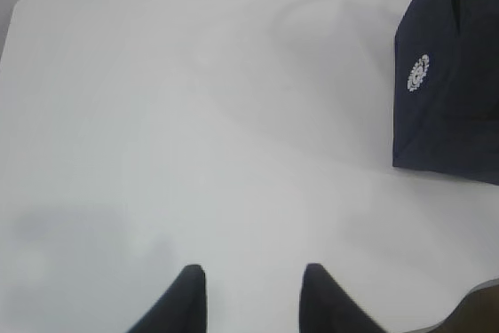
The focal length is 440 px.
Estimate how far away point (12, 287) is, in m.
0.378
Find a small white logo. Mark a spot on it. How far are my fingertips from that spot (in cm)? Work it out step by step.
Where the fingertips would meet: at (254, 309), depth ≈ 12.0 cm
Small white logo: at (418, 72), depth ≈ 39.1 cm
Ahead = object depth − fingertip depth = 39.1 − 12.0 = 27.1 cm
Right of the fingertips ≈ 15.2 cm
Down from the fingertips ≈ -13.1 cm
Distance = √(ahead² + right² + down²) = √(27.1² + 15.2² + (-13.1)²) = 33.7 cm
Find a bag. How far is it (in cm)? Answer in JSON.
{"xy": [462, 35], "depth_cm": 30.8}
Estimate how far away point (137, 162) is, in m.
0.457
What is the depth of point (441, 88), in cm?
33.9
